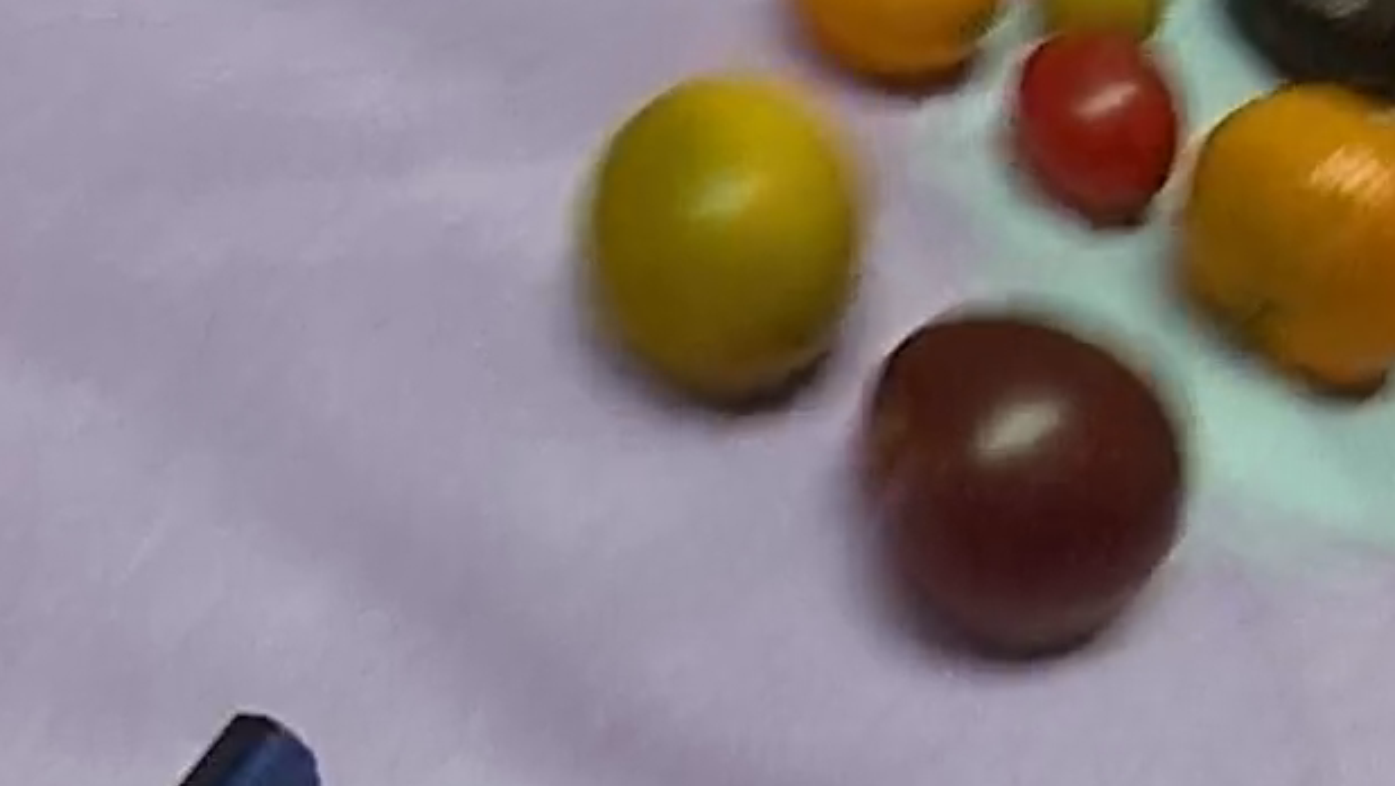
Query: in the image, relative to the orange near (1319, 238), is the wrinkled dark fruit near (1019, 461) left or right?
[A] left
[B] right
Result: A
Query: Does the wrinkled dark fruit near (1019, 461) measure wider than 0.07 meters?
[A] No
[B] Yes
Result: A
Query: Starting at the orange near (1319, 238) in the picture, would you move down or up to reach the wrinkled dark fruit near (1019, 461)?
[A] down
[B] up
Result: A
